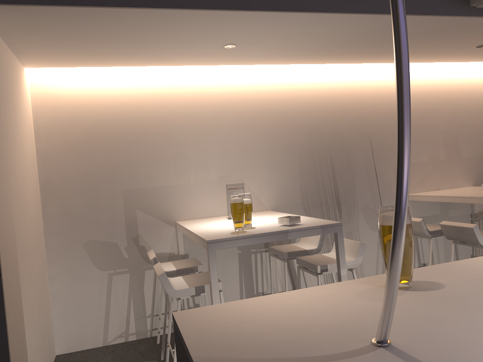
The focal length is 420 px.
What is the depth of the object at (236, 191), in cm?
397.2
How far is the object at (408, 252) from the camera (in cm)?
131.9
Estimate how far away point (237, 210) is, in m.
2.986
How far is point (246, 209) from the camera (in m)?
3.145
